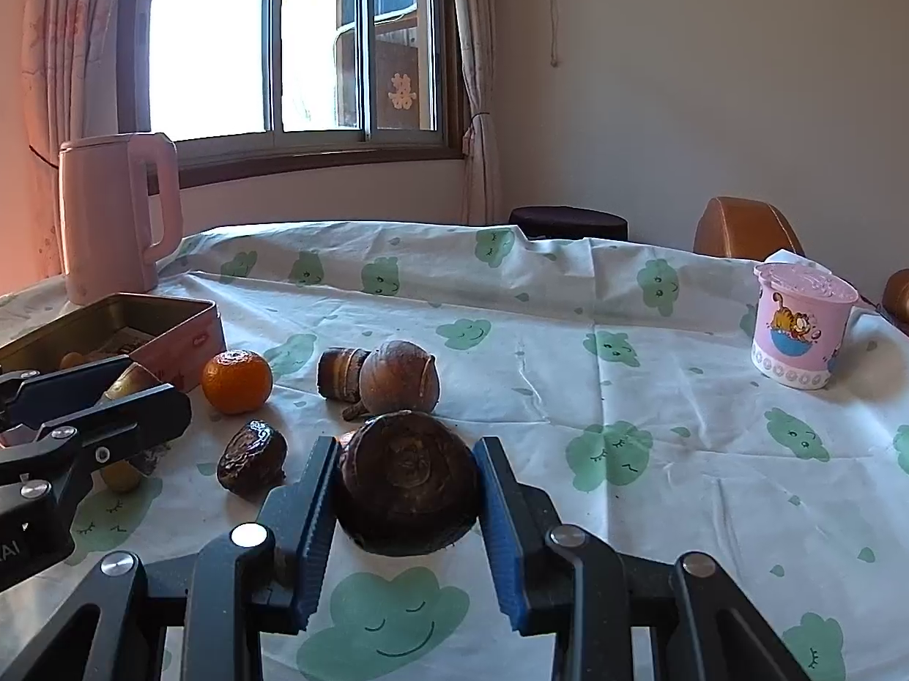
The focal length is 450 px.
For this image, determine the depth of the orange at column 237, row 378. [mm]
258 millimetres

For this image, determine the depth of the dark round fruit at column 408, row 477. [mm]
101 millimetres

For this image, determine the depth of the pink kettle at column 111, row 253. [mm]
474 millimetres

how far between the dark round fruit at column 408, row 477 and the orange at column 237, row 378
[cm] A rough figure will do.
19 centimetres

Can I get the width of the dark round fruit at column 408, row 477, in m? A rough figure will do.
0.03 metres

